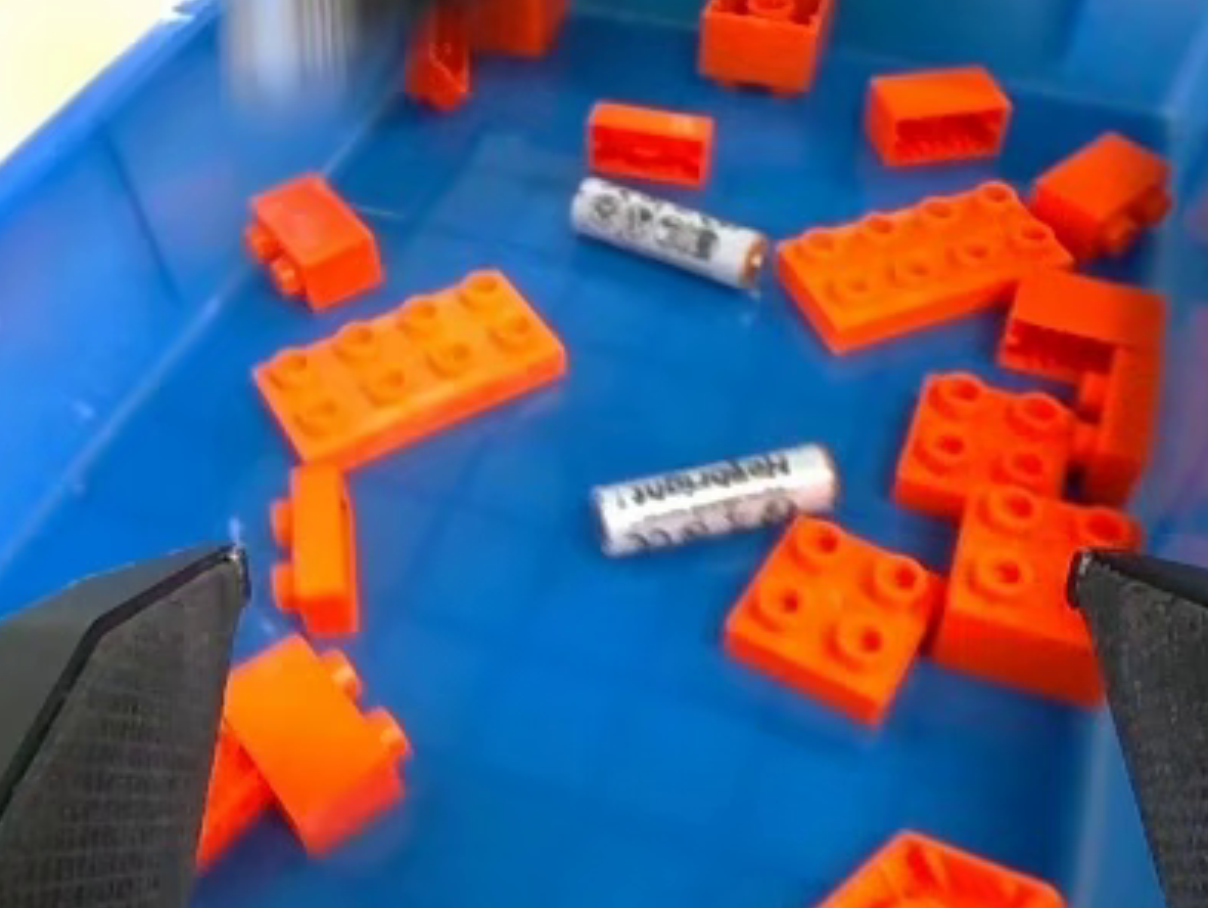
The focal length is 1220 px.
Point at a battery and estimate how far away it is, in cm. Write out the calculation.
Pixel: (679, 507)
Endpoints: (599, 525), (836, 473)
Apparent size = √((836 − 599)² + (525 − 473)²) = 243 px
Actual size ≈ 4.6 cm
Distance from the camera = focal length × actual size / apparent size = 1220 × 4.6 / 243 = 23.1 cm
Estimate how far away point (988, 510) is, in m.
0.213
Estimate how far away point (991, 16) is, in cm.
31.3
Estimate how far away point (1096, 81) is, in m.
0.312
